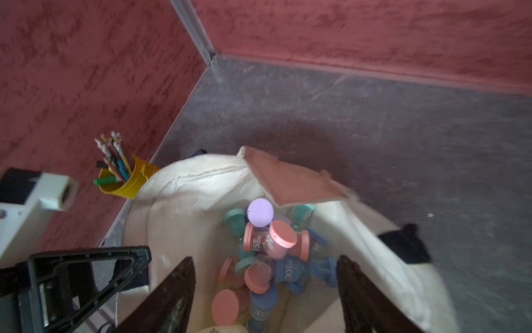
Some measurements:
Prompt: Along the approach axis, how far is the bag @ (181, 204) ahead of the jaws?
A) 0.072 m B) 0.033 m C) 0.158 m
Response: C

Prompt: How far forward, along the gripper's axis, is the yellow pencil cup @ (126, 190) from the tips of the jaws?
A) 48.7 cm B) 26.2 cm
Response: B

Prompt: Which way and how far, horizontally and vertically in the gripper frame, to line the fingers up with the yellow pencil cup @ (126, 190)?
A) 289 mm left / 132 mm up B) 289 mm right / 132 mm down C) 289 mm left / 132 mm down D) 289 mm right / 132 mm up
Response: C

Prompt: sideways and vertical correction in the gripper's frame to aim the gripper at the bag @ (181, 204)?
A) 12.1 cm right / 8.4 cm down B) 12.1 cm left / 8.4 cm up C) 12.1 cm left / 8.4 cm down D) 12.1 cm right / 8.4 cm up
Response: C

